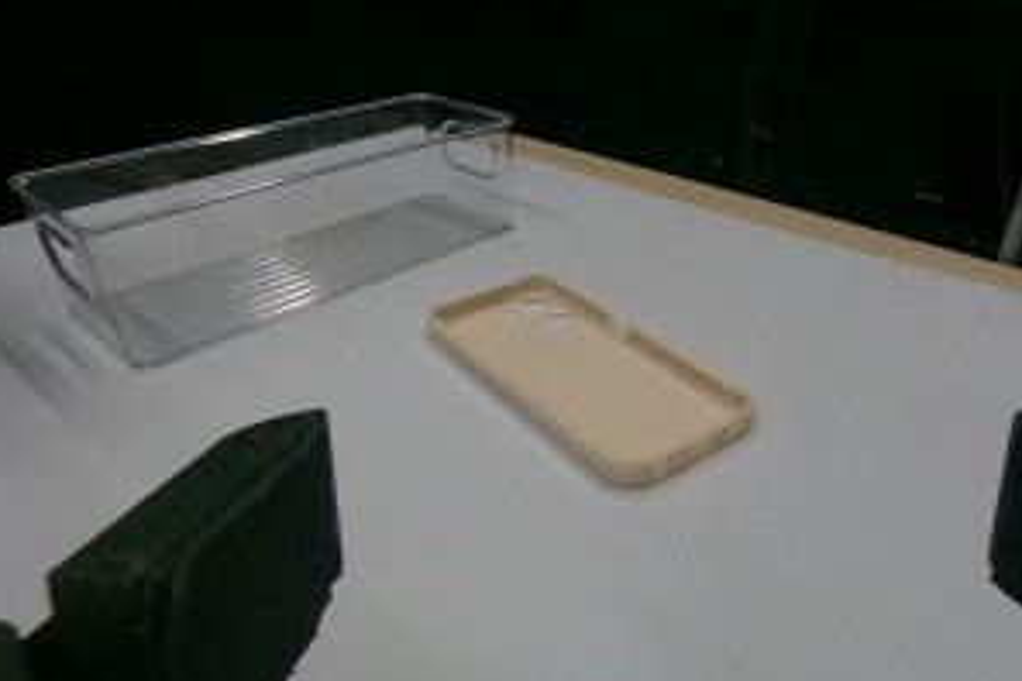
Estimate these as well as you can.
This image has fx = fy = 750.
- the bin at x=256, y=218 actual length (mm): 255
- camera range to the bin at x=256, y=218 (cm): 38.1
